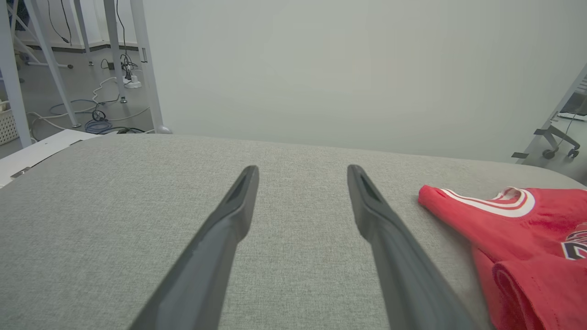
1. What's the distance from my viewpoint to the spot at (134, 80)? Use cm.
I'd say 160.3 centimetres.
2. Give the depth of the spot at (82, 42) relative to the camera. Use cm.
That's 203.3 centimetres.
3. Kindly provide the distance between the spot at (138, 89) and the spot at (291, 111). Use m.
approx 1.488 metres
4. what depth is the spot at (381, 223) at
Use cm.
Estimated at 7.3 centimetres.
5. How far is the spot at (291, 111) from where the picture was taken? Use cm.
It's about 63.0 centimetres away.
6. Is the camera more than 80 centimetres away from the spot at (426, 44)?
no
